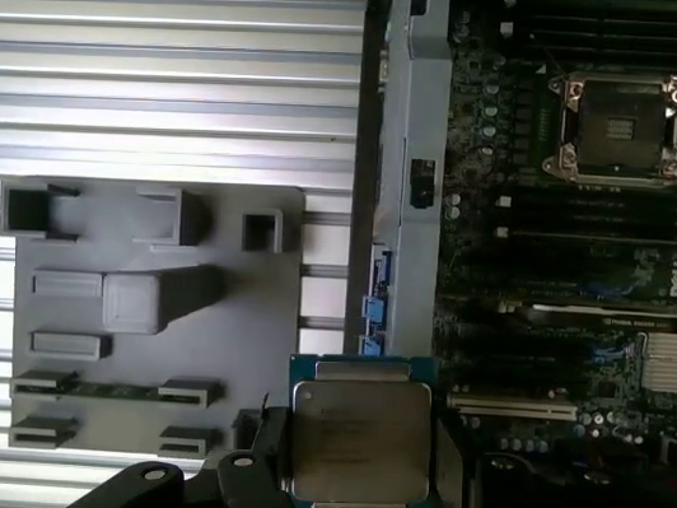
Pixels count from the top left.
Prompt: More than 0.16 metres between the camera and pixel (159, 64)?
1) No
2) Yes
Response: 2) Yes

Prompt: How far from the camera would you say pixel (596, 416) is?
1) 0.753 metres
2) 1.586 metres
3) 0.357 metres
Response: 3) 0.357 metres

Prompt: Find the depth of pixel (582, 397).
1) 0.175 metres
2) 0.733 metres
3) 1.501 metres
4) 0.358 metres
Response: 4) 0.358 metres

